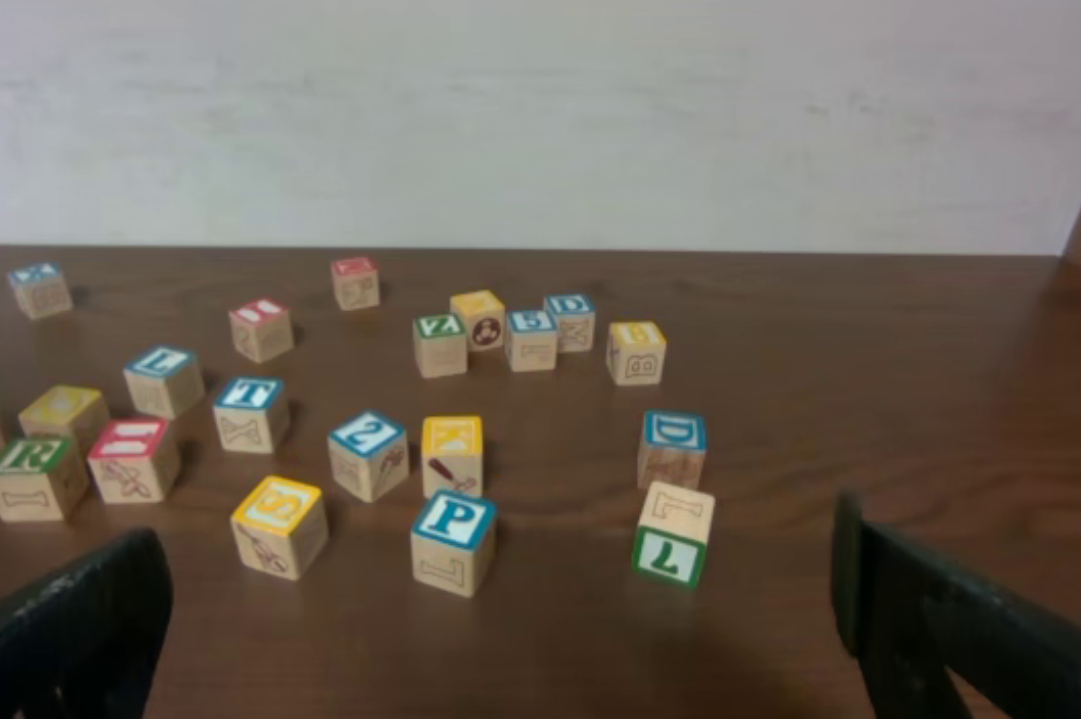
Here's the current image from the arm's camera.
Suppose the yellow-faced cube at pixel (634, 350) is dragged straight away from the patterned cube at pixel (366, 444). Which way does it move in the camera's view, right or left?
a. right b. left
a
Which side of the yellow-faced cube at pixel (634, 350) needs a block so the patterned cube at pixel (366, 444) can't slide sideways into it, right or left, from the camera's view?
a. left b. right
a
